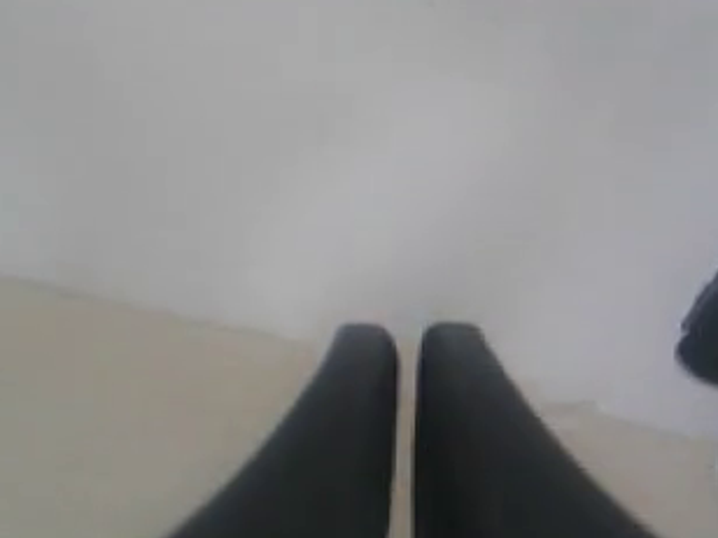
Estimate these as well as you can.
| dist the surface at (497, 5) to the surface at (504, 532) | 610 mm |
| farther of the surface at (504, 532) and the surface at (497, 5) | the surface at (497, 5) |
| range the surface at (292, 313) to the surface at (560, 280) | 180 mm |
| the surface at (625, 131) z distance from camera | 703 mm |
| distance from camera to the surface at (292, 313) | 772 mm |
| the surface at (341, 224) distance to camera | 734 mm |
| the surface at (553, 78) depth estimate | 682 mm |
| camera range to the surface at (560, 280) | 763 mm |
